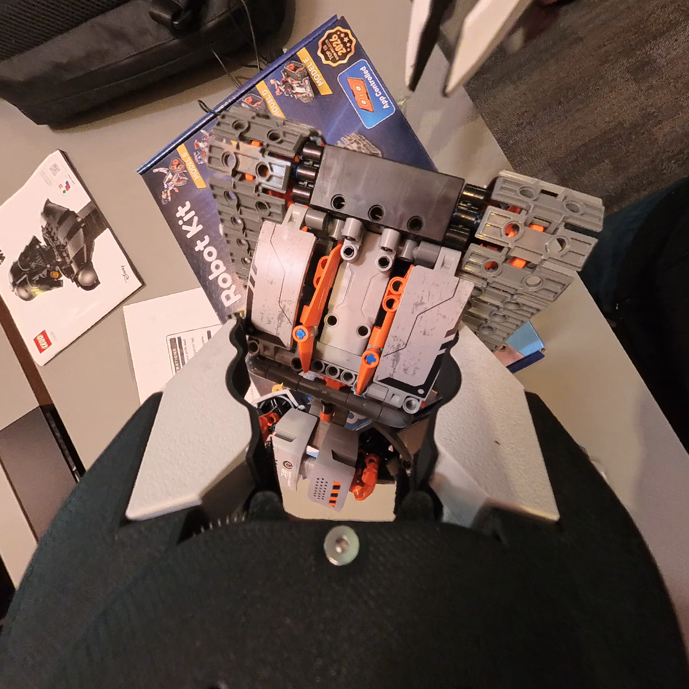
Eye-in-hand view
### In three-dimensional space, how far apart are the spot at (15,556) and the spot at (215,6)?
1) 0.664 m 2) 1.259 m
1

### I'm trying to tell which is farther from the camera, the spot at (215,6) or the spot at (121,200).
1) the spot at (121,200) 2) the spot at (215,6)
1

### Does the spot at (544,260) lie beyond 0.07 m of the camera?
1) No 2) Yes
2

